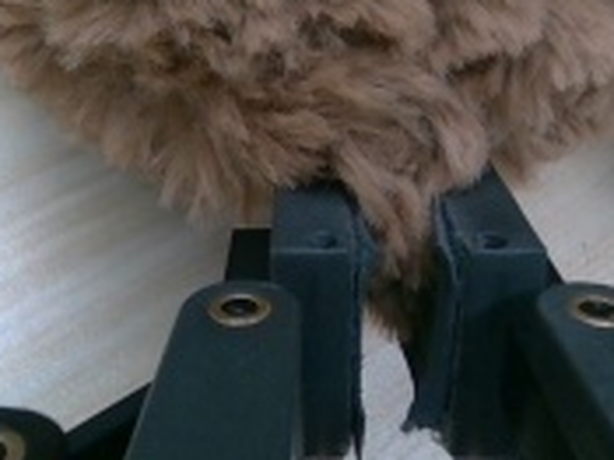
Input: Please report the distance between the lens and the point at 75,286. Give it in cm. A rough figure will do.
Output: 13 centimeters.
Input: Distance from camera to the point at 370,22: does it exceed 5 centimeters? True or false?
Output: True.
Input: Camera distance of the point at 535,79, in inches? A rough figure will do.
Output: 4 inches.
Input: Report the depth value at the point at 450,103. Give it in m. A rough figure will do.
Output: 0.09 meters.
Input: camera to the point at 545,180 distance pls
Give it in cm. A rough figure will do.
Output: 17 centimeters.
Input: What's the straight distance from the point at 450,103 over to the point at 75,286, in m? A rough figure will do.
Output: 0.08 meters.
